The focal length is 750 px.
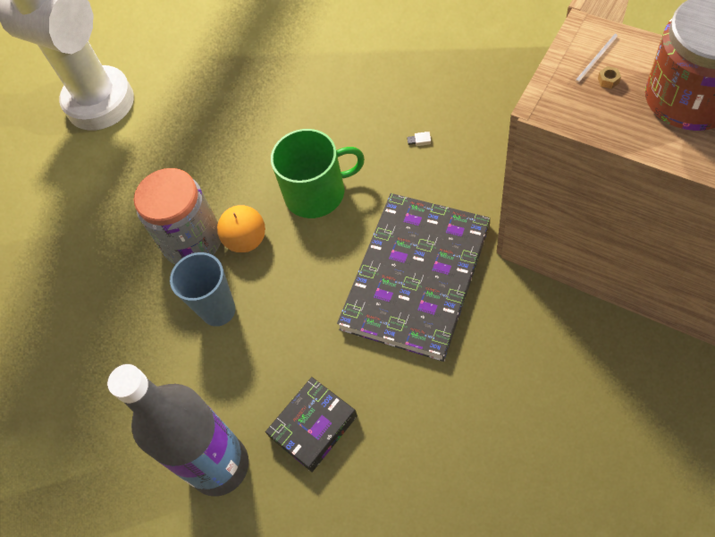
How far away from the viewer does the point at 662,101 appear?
71.5 centimetres

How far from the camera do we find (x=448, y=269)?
0.98 meters

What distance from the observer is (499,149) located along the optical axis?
3.586 feet

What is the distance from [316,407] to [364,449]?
0.251 ft

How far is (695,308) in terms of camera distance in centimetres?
87.2

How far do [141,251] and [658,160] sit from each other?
70.5cm

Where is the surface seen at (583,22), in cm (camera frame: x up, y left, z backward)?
(26.6, -24.5, -81.0)

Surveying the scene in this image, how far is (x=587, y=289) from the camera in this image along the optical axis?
96.2 centimetres

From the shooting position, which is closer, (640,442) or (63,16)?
(640,442)

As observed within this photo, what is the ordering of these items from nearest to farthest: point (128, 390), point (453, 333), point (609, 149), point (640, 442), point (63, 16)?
point (128, 390), point (609, 149), point (640, 442), point (453, 333), point (63, 16)

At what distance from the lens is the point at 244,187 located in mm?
1112

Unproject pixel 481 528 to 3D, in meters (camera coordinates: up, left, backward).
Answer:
(-0.295, -0.141, -0.847)

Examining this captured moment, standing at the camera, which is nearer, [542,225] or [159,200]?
[542,225]

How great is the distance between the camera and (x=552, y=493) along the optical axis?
0.86 m

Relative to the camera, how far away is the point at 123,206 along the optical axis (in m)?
1.12

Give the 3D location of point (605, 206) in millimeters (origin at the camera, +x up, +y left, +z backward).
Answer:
(67, -266, -800)

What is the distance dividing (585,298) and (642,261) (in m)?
0.13

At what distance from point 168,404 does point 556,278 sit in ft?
1.74

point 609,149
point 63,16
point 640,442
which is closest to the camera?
point 609,149

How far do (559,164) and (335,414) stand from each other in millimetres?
391

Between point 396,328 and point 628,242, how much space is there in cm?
29.9

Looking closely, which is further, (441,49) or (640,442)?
(441,49)

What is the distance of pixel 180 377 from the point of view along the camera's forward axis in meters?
0.98
